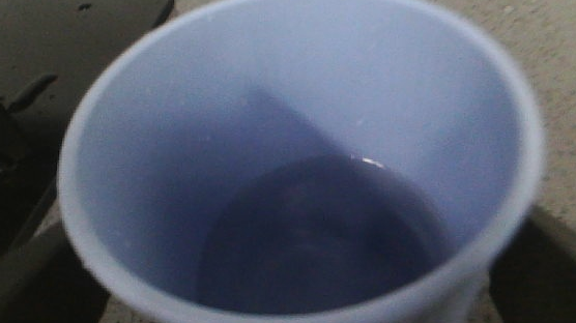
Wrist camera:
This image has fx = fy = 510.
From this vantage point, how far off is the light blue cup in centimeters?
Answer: Looks like 12.9 cm.
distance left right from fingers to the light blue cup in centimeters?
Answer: 1.3 cm left or so.
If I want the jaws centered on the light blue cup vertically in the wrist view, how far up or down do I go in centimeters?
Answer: It's 2.9 cm up.
